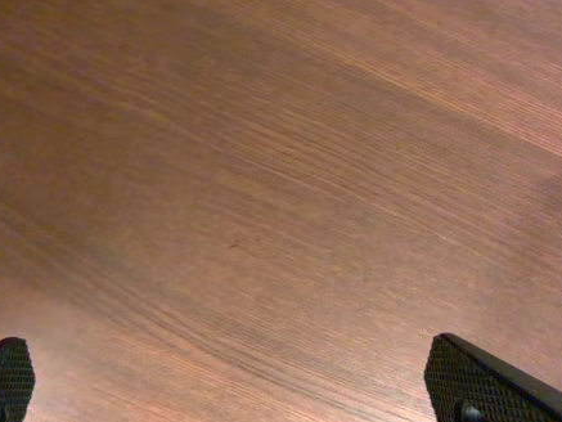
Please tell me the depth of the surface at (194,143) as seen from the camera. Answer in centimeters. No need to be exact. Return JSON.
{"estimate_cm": 34}

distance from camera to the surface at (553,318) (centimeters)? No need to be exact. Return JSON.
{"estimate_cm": 37}

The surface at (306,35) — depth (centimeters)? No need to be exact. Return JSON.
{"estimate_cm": 35}

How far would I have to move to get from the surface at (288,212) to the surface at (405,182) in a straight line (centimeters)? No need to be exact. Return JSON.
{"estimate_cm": 10}

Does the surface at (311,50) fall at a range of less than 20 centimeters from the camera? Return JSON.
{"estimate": false}

